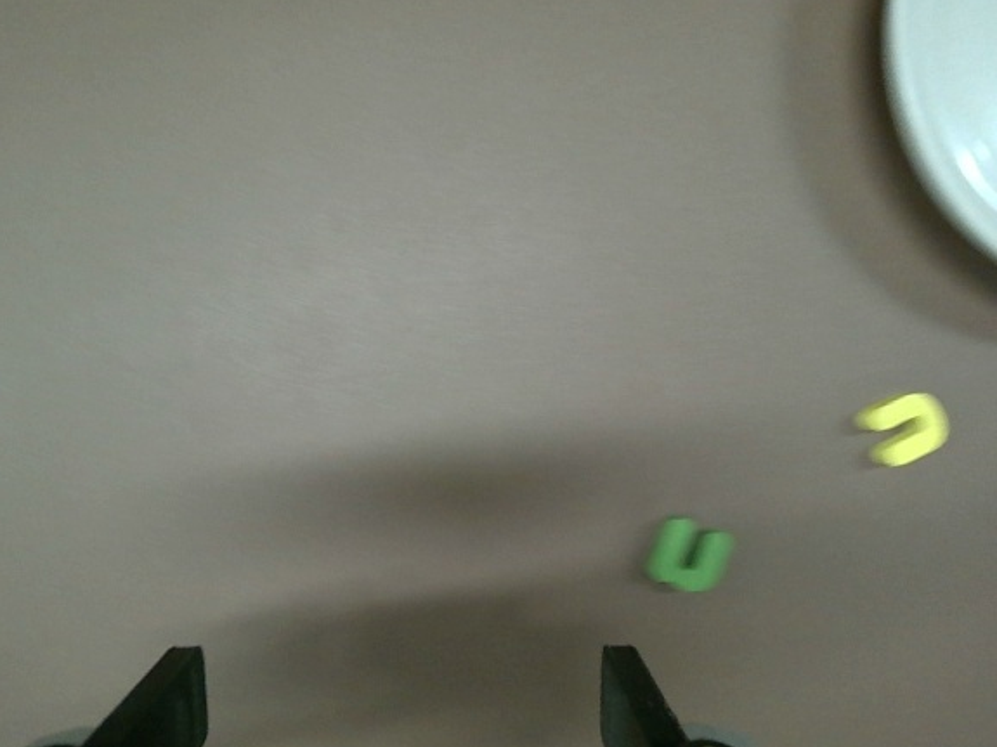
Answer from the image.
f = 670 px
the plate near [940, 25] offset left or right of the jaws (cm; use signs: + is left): -18
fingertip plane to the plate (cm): 9
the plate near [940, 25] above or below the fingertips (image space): above
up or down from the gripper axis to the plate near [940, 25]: up
